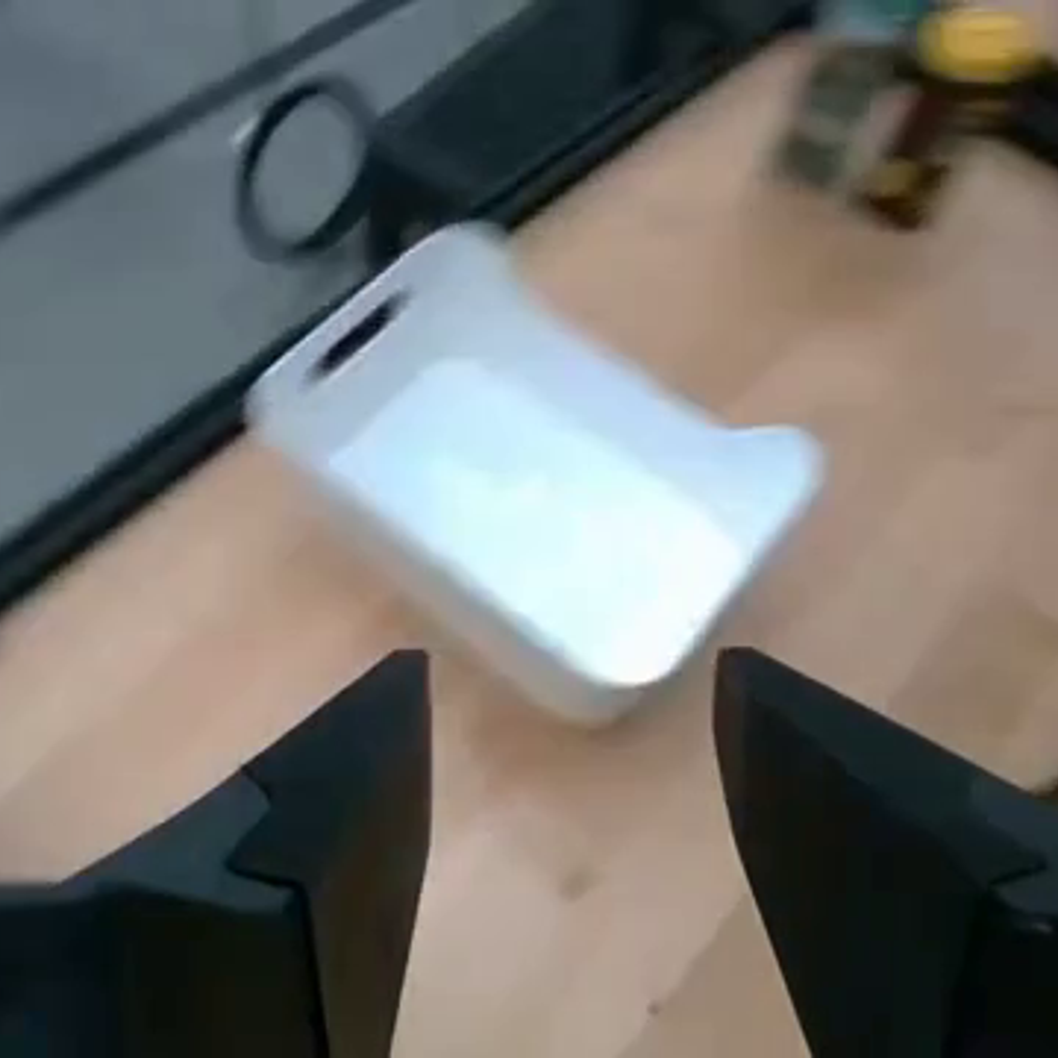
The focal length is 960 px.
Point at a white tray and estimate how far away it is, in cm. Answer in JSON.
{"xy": [559, 504], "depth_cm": 44.7}
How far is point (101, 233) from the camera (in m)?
1.628
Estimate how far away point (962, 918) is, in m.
0.060
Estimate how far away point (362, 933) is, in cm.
7.3
